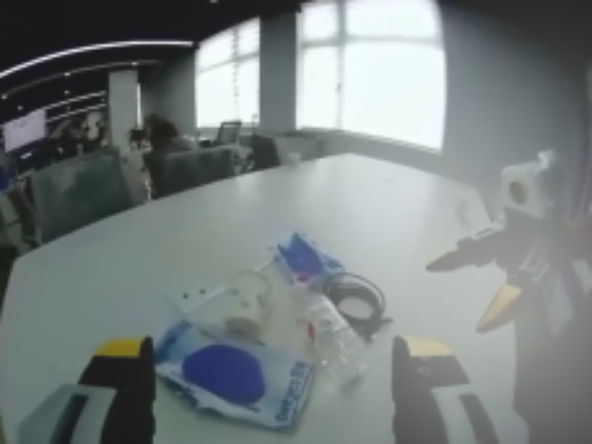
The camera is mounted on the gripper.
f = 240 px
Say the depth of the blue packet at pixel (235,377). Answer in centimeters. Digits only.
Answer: 24.2
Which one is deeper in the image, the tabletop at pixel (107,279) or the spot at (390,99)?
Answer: spot at (390,99)
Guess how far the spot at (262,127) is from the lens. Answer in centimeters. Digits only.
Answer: 349.5
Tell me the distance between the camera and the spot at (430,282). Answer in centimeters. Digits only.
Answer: 44.8
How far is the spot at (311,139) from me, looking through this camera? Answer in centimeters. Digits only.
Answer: 172.8
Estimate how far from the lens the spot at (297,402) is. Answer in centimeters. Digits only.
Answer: 21.4
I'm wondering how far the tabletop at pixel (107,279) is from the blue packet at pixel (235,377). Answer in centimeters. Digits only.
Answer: 39.1
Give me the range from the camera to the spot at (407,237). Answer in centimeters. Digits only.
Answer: 62.8
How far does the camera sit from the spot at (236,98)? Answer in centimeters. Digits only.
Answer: 371.8
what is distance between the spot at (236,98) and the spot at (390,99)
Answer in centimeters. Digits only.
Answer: 272.6
